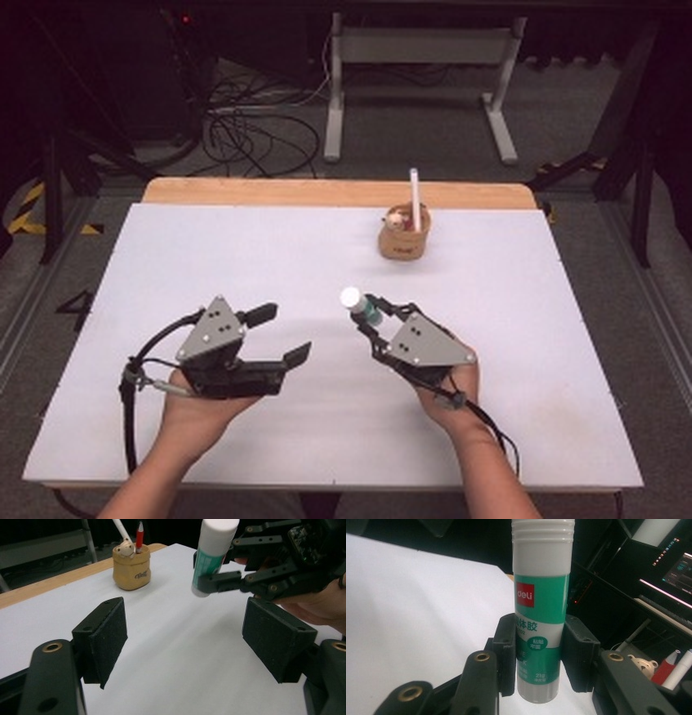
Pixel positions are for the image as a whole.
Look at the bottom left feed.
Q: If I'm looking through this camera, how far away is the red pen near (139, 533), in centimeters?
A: The red pen near (139, 533) sits about 30.7 centimeters away.
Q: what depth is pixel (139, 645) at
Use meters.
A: That's 0.275 meters.
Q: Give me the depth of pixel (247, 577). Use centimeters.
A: It's roughly 16.3 centimeters from the lens.
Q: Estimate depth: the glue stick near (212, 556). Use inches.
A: The glue stick near (212, 556) sits about 6.1 inches away.
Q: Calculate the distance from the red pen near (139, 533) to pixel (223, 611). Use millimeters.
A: approx 210 millimeters
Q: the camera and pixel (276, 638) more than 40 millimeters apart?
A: Yes
